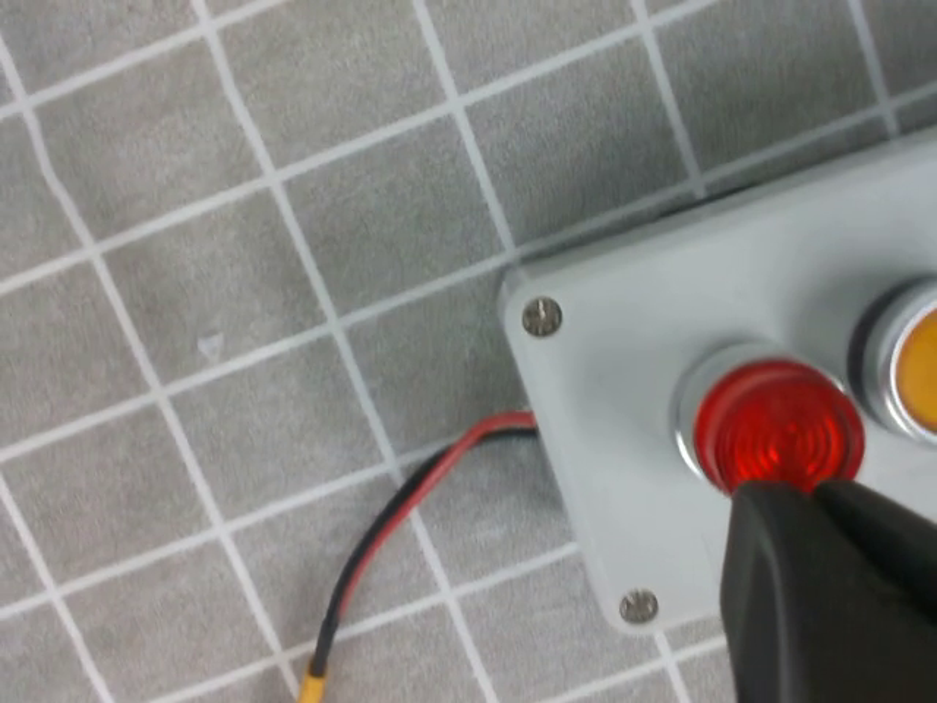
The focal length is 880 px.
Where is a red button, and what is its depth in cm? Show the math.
Pixel: (778, 431)
Edge pixels: (676, 421), (858, 414)
Apparent size = √((858 − 676)² + (421 − 414)²) = 182 px
Real size ≈ 2.9 cm
Depth = focal length × real size / apparent size = 880 × 2.9 / 182 = 14.0 cm
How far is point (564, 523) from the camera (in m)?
0.226
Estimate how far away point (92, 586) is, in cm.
23.0
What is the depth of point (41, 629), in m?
0.232
